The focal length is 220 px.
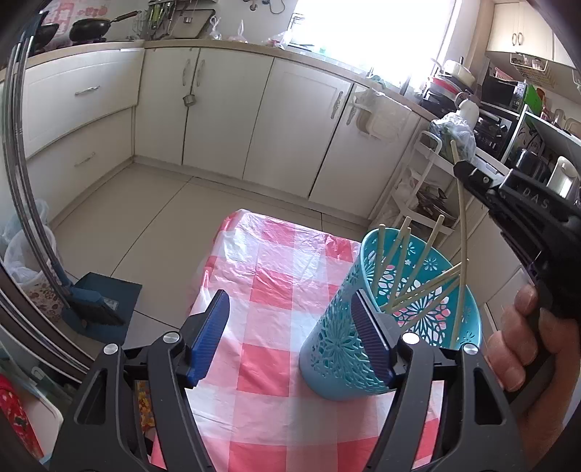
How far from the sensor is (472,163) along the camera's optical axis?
71.3 cm

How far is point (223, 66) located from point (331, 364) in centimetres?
112.3

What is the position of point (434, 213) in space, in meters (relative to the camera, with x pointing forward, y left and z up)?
(0.879, -0.678, 0.105)

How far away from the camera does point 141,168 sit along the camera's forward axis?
1.097 m

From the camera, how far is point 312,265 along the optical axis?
13.44 inches

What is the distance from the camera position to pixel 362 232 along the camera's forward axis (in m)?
1.266

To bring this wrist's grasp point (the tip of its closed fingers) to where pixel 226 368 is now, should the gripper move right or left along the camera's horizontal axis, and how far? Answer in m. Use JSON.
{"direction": "left", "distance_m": 0.062}

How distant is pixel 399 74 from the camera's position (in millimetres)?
1114

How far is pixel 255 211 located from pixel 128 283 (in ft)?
2.294

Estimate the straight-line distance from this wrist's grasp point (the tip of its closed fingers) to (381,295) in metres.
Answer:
0.114

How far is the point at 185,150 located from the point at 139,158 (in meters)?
0.353

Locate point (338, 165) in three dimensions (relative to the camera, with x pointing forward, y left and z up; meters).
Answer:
(1.056, -0.247, 0.353)

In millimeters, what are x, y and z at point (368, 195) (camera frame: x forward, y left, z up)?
(1146, -432, 216)

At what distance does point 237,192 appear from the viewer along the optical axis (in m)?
1.184

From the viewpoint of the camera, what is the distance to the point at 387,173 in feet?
3.431

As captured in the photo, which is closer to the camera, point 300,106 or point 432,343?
point 432,343

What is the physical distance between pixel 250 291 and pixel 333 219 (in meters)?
1.062

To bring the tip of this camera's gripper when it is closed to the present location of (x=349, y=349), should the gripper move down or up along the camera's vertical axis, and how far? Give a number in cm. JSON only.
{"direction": "down", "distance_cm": 4.7}

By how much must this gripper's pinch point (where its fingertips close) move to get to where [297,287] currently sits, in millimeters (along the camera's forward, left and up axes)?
(171, -11, -36)

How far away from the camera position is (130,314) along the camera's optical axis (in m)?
0.538

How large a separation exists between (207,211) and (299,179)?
0.494m

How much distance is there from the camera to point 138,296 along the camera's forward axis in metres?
0.604

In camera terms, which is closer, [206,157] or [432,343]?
[432,343]

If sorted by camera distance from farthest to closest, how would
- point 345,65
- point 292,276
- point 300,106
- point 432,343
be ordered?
point 345,65, point 300,106, point 292,276, point 432,343

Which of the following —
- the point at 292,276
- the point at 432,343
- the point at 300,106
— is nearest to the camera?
the point at 432,343

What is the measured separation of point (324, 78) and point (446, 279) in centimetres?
96.7

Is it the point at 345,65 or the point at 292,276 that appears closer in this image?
the point at 292,276
